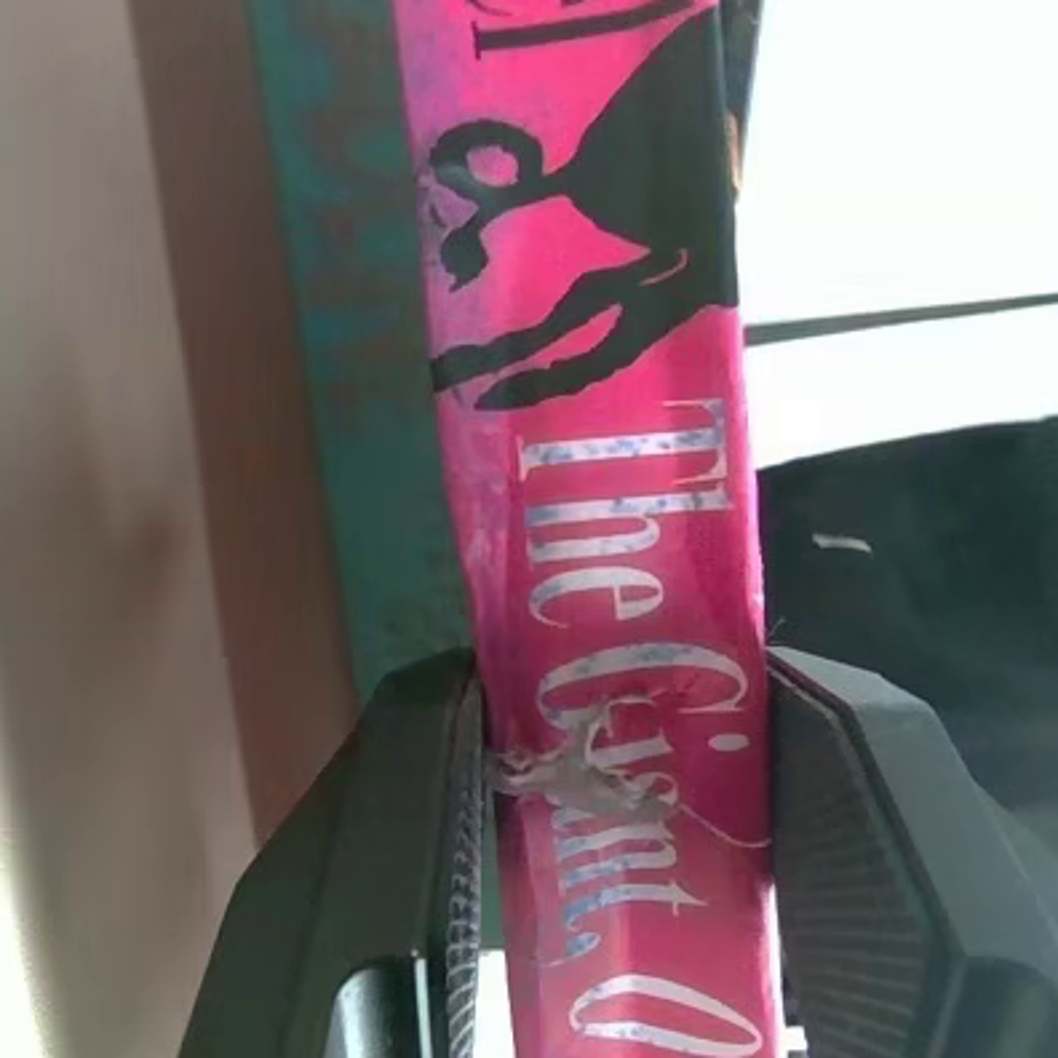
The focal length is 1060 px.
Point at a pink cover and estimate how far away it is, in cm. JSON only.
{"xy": [562, 92], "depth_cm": 8.0}
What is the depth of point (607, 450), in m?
0.08
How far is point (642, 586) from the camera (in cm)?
8.6
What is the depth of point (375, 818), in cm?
7.4
